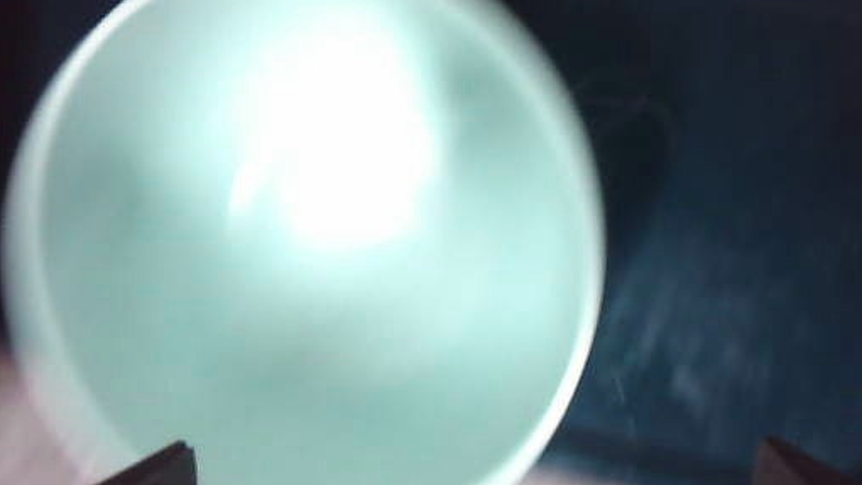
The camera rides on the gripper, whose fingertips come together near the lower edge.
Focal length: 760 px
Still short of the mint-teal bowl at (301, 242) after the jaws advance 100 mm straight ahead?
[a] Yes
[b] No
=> b
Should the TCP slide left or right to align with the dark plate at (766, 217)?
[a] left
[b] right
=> b
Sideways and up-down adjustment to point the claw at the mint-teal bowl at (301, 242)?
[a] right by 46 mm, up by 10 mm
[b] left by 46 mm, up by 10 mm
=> b
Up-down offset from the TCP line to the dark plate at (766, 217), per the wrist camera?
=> up by 18 mm
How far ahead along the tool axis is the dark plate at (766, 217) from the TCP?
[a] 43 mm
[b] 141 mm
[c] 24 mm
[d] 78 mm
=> d
